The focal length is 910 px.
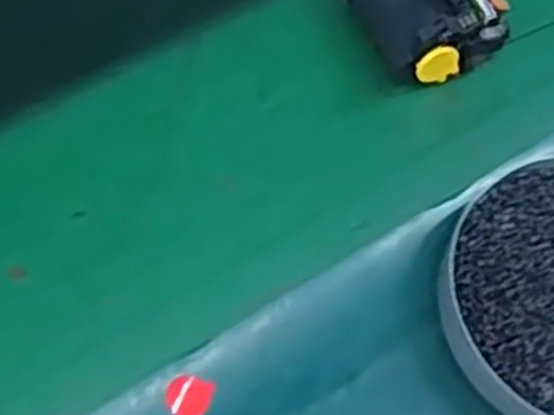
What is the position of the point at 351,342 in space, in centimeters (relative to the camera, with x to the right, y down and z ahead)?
(2.8, 5.1, 34.8)

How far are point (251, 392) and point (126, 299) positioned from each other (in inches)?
2.80

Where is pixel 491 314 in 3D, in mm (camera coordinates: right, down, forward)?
(80, 40, 342)

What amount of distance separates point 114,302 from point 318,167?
107 mm

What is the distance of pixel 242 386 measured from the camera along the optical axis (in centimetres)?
33.8

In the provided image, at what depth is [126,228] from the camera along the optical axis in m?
0.384

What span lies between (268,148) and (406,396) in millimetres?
127

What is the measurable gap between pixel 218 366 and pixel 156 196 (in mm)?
87

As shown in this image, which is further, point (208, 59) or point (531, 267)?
point (208, 59)

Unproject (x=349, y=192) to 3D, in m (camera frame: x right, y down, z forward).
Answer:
(0.031, -0.006, 0.400)

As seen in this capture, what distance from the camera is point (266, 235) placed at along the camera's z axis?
0.391 metres

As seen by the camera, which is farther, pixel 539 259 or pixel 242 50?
pixel 242 50

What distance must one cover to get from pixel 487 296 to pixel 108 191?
0.162 meters

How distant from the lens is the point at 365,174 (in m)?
0.405

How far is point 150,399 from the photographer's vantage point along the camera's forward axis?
331 mm

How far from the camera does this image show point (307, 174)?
15.87 inches

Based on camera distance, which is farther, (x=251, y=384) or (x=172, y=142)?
(x=172, y=142)

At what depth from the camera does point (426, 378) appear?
343 mm

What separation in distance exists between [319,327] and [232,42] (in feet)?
0.489

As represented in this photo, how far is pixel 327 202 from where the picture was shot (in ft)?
1.306

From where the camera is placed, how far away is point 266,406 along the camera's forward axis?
0.335 metres
